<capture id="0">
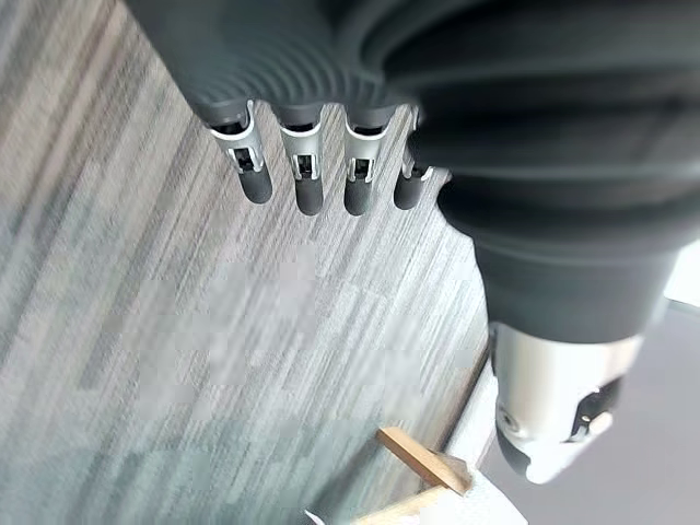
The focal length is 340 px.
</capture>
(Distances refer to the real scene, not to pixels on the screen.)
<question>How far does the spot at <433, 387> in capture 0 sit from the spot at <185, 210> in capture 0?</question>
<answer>1.010 m</answer>
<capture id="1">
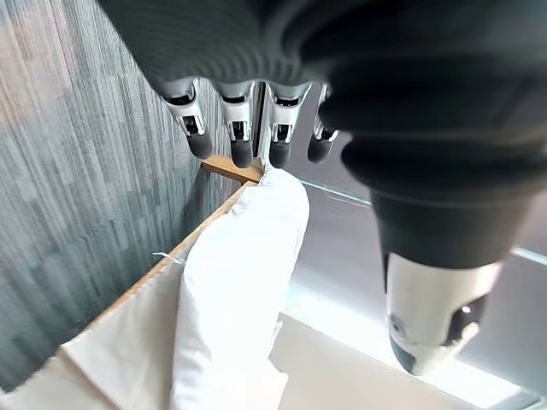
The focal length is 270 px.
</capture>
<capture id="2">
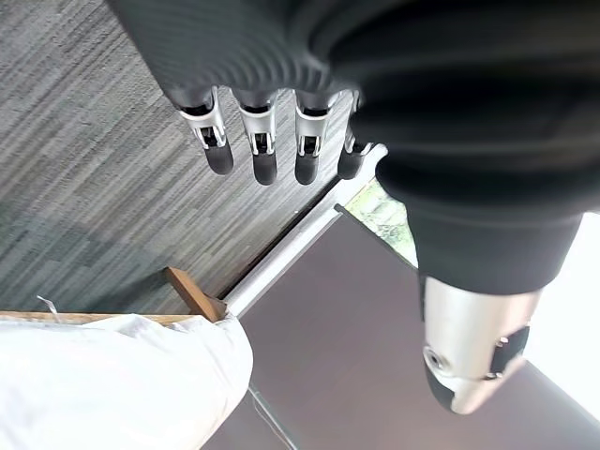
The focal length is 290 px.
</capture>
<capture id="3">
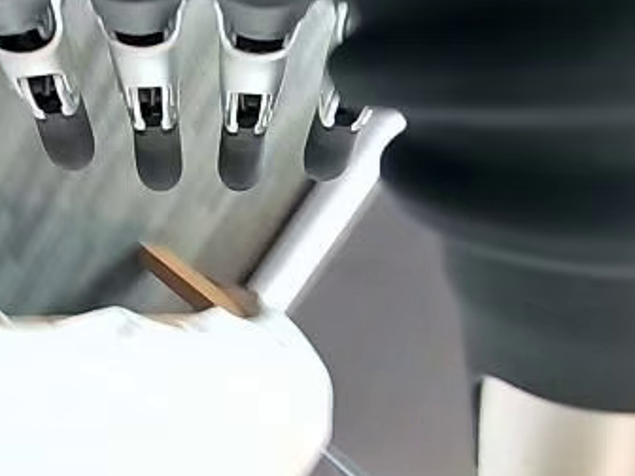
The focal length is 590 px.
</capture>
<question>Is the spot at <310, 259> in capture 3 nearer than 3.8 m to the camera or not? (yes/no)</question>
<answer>yes</answer>
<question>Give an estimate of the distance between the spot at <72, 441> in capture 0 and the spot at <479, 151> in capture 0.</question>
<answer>0.689 m</answer>
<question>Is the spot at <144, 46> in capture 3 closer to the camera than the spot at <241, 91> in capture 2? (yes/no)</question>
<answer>no</answer>
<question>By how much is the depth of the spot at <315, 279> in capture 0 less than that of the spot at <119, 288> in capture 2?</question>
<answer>0.234 m</answer>
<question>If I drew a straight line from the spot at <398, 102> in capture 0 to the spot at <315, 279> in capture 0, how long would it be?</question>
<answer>0.663 m</answer>
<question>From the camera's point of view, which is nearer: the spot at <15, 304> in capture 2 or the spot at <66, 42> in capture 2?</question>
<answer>the spot at <66, 42> in capture 2</answer>
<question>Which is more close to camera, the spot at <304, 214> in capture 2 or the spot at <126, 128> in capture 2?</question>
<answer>the spot at <126, 128> in capture 2</answer>
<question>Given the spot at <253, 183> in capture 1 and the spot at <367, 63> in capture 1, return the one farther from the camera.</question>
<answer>the spot at <253, 183> in capture 1</answer>
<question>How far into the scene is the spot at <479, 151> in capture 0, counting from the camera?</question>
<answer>0.061 m</answer>
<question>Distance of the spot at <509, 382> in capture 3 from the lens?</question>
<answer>0.092 m</answer>
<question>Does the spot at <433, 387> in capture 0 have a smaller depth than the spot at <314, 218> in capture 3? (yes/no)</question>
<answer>yes</answer>
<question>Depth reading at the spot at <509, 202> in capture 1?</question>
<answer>0.063 m</answer>
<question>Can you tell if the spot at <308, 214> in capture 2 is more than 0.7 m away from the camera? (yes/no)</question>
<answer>yes</answer>
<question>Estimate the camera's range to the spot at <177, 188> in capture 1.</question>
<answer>1.084 m</answer>
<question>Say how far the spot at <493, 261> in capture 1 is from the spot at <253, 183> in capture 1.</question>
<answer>1.089 m</answer>
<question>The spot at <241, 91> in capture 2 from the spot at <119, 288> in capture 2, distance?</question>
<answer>1.052 m</answer>
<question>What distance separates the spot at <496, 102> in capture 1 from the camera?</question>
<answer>0.051 m</answer>
